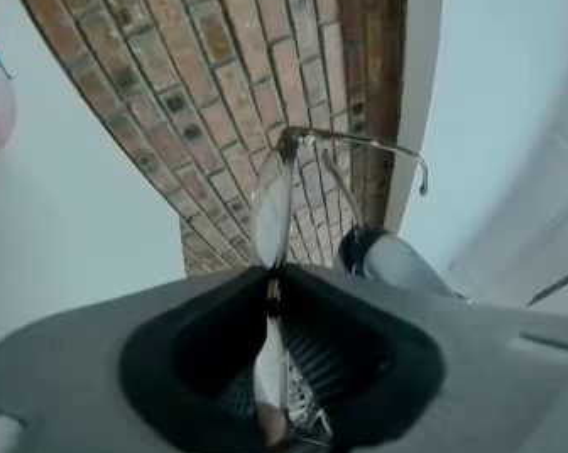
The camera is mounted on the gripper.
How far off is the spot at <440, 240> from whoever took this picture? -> 1428 millimeters
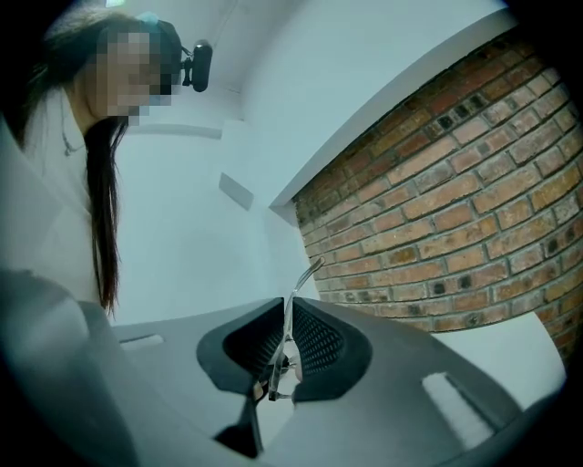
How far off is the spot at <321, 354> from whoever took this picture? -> 67 millimeters
